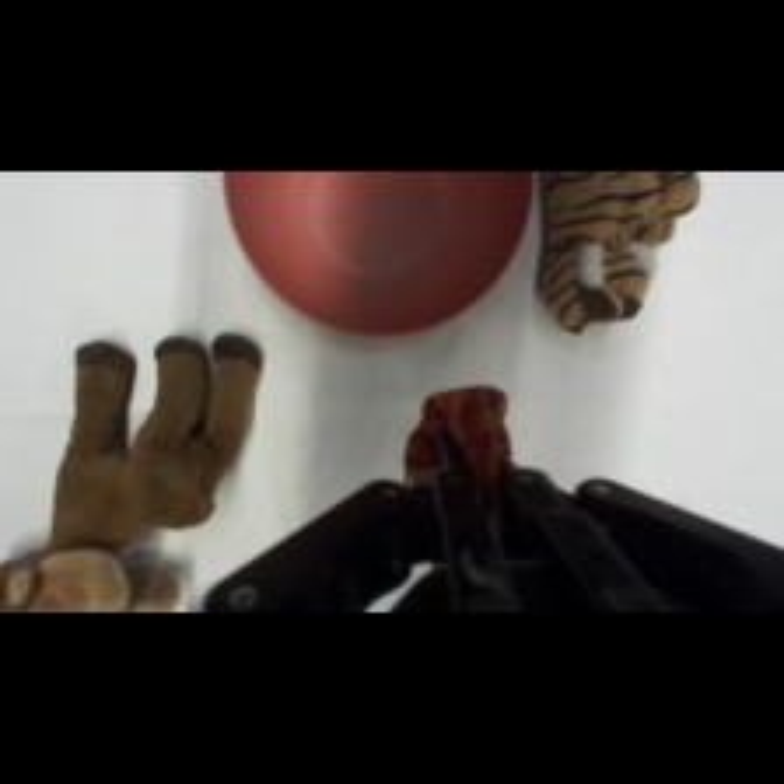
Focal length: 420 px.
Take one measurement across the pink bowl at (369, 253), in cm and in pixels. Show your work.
Physical size ≈ 15.6 cm
Edges: (246, 253), (512, 253)
Size in the image = 512 - 246 = 266 px
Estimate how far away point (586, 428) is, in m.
0.330
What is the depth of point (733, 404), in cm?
33.4
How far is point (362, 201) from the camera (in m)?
0.292
